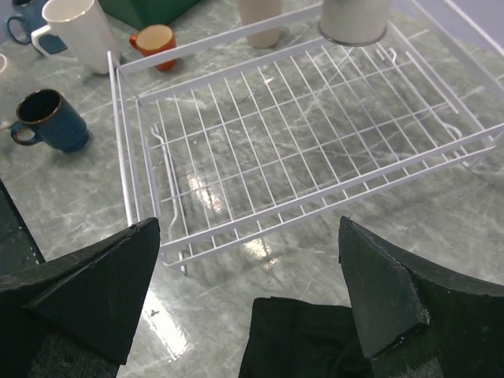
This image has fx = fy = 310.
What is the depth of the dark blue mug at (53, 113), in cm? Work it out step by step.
Actual size ≈ 7.7 cm
Endpoints: (48, 144), (57, 91)
Size in pixels = √((57 − 48)² + (144 − 91)²) = 54 px
Depth = focal length × actual size / size in pixels = 310 × 7.7 / 54 = 44.2 cm
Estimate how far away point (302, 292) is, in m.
0.35
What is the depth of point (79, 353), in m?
0.08
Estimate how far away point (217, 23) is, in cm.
60.0
